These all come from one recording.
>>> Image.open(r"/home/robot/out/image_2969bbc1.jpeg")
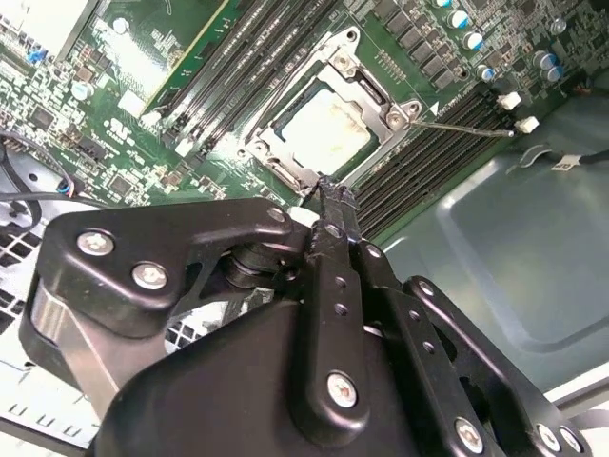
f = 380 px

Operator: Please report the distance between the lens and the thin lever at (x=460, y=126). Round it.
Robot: Approximately 23 cm.
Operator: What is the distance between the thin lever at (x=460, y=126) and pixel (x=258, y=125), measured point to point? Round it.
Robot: roughly 12 cm
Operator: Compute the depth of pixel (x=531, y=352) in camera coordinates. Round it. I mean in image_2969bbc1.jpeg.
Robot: About 15 cm from the camera.
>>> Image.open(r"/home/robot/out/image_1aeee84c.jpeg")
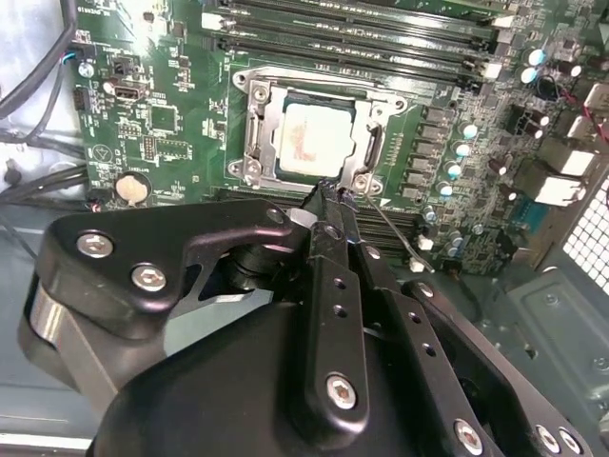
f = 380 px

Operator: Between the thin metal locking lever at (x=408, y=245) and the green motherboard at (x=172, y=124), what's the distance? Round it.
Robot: Straight line: 17 cm.
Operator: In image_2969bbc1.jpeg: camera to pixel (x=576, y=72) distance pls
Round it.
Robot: That's 22 cm.
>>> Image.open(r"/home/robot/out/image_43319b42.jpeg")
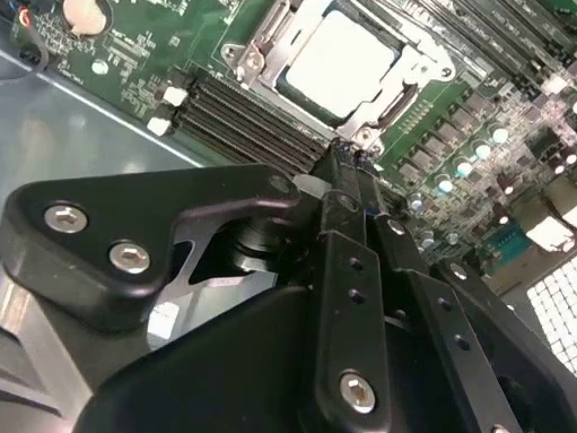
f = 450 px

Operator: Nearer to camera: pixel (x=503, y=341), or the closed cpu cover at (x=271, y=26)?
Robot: Pixel (x=503, y=341), I think.
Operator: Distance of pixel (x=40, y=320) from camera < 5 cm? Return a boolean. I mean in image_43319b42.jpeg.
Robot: false
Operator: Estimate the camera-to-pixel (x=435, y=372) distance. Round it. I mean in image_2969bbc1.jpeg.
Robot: It's roughly 8 cm from the lens.
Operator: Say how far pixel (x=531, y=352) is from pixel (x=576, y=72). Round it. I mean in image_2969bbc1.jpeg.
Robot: Around 17 cm.
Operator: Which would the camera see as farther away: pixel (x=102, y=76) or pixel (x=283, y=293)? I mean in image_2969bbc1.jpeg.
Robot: Pixel (x=102, y=76), by depth.
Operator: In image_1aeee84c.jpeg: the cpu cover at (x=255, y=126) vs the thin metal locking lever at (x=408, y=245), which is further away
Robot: My answer is the thin metal locking lever.
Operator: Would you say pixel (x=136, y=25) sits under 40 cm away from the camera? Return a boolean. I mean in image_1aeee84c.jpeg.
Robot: true
